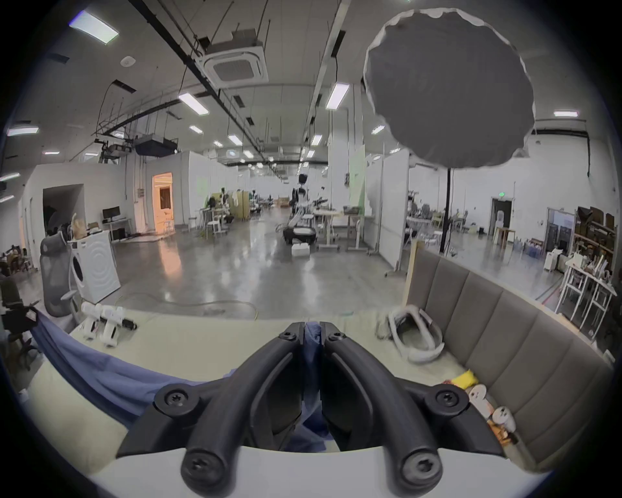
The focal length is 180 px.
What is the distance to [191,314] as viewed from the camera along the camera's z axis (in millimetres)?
1504

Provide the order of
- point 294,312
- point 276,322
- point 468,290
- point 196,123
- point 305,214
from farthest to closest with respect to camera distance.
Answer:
point 196,123 > point 305,214 > point 294,312 > point 276,322 > point 468,290

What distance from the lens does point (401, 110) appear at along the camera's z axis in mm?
594

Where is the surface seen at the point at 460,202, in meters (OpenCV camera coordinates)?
(7.354, -2.321, 6.971)

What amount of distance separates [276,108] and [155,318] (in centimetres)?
766.0

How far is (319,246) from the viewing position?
3.75 meters

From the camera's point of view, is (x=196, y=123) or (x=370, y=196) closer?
(x=370, y=196)

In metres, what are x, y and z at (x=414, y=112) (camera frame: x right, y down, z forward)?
(0.450, -0.597, 0.570)

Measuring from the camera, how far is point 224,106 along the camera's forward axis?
3.52m

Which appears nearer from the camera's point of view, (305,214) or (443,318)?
(443,318)

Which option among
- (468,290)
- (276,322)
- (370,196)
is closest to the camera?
(468,290)

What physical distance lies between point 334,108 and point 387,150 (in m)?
3.15

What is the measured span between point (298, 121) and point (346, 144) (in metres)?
2.68

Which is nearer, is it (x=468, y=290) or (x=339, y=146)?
(x=468, y=290)

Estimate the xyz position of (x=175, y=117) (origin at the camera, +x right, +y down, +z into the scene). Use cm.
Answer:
(-513.1, -498.3, 445.9)

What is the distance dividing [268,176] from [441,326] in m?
6.98

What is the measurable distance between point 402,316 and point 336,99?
4523 millimetres

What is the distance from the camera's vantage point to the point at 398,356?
1.911ft

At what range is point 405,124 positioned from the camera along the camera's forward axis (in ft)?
2.10

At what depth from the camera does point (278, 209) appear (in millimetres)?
6576

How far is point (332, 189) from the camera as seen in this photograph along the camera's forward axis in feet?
18.45

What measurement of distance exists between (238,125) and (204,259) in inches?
189.28

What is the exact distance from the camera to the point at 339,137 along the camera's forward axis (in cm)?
526.9
